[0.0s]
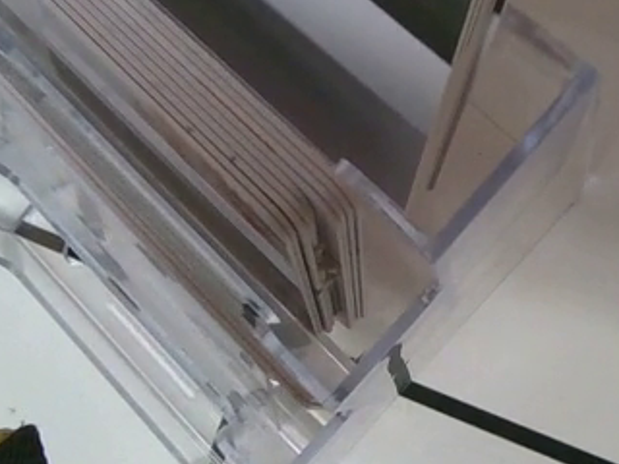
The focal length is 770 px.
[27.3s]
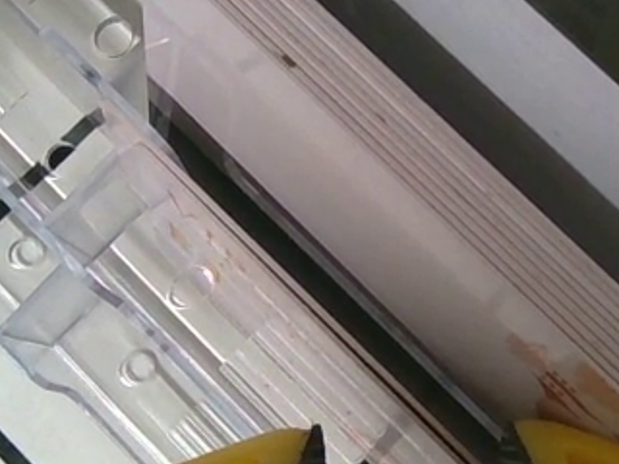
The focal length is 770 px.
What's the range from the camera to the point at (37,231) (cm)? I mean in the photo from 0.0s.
20.2 centimeters

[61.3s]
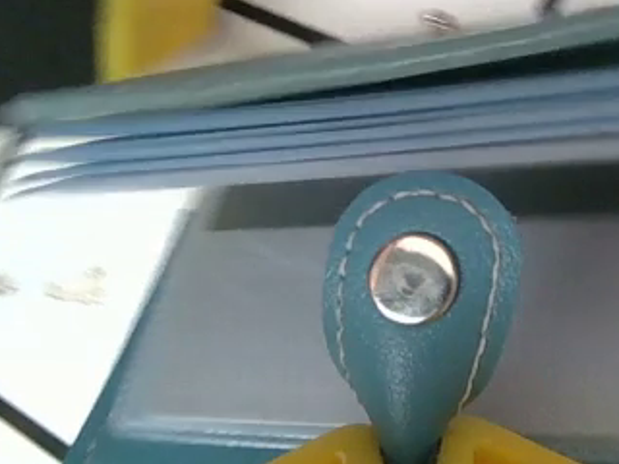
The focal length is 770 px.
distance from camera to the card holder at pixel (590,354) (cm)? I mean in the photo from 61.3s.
9.6 centimeters

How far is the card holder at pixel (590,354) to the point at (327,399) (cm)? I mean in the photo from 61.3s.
3.7 centimeters

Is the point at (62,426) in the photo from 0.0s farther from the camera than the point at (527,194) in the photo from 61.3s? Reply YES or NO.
YES

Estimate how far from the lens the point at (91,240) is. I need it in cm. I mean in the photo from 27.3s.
18.1 centimeters

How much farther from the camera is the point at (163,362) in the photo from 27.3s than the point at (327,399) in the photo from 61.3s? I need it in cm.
6.7 centimeters

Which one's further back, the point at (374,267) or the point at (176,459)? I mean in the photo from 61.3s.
the point at (176,459)

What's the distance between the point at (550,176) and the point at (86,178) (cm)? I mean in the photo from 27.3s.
12.2 centimeters

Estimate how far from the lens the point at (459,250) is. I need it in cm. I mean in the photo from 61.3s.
7.3 centimeters

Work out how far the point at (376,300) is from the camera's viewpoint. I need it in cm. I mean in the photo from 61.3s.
7.5 centimeters

